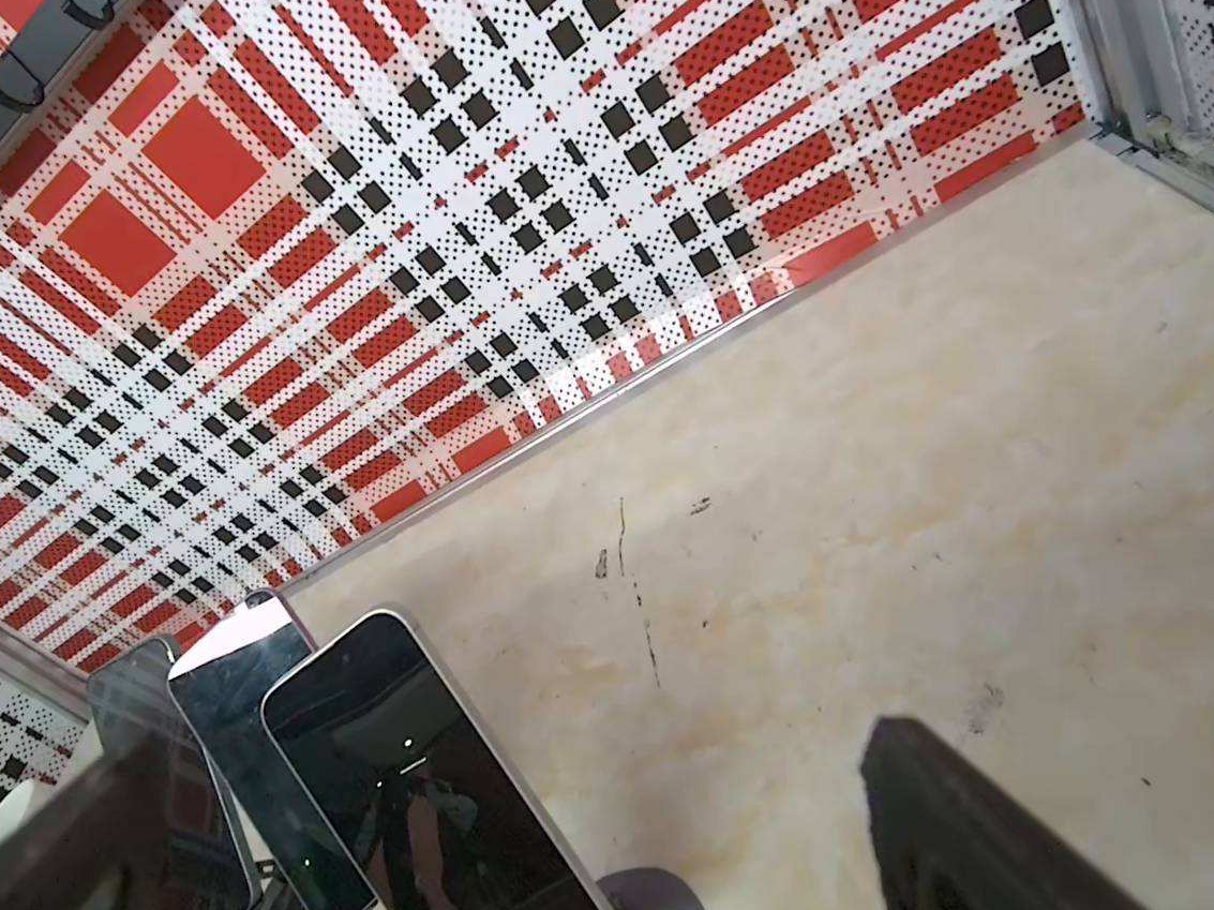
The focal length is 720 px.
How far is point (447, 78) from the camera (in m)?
0.534
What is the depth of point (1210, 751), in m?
0.241
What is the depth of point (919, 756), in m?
0.085
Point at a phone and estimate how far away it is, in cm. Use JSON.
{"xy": [495, 905], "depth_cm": 26.4}
